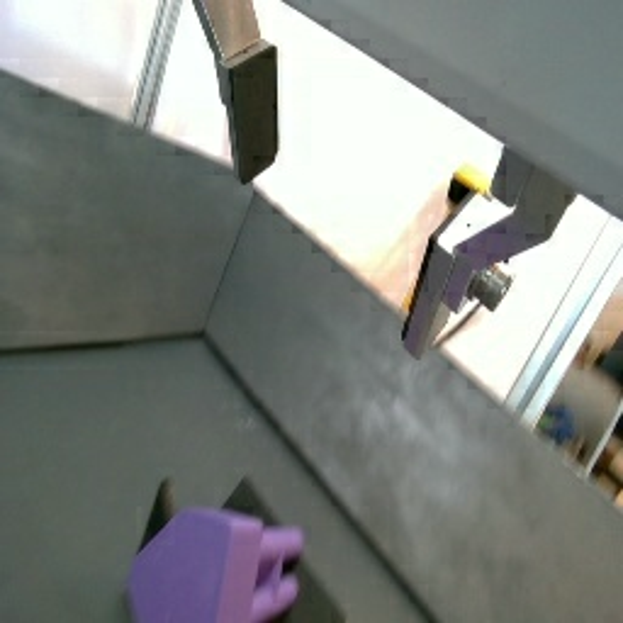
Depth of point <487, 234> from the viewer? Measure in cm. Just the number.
9.6
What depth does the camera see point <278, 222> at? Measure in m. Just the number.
0.616
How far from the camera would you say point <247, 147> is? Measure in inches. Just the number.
5.7
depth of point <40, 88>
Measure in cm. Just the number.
39.4
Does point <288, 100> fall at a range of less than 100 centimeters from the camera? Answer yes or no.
Yes
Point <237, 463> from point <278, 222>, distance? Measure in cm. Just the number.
31.4
